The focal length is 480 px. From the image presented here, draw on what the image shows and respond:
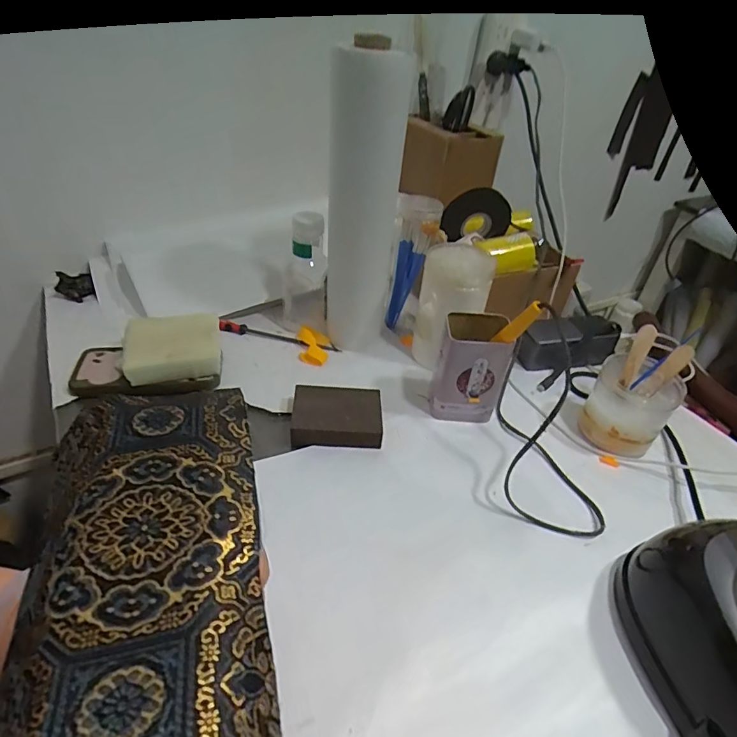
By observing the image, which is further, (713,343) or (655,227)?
(713,343)

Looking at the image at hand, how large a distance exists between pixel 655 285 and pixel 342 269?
4.059 feet

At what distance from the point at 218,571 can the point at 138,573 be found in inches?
0.85

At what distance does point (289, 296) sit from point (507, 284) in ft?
1.005

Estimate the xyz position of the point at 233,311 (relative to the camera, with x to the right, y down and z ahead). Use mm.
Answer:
(-193, -81, 689)

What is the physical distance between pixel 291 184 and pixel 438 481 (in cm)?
46.5

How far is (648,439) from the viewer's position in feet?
1.747

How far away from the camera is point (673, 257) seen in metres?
1.369

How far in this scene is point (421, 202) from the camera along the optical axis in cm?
62.7

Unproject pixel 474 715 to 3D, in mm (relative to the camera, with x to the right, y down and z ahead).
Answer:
(74, 242, 338)

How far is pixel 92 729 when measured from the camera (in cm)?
10.7

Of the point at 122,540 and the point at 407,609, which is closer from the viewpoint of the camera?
the point at 122,540

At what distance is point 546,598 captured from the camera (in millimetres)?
408

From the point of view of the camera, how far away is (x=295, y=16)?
0.367 m

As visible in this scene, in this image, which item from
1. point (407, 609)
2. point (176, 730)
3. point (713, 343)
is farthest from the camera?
point (713, 343)

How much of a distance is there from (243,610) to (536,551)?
1.235 feet

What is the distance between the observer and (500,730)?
0.331 metres

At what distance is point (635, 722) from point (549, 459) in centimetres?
23.6

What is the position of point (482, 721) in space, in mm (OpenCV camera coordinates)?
(79, 244, 335)

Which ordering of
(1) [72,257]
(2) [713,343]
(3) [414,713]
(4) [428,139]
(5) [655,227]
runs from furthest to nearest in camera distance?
(2) [713,343]
(5) [655,227]
(1) [72,257]
(4) [428,139]
(3) [414,713]

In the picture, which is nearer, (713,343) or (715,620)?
(715,620)

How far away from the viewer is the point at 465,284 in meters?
0.567

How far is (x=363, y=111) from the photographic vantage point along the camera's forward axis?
51.0 cm
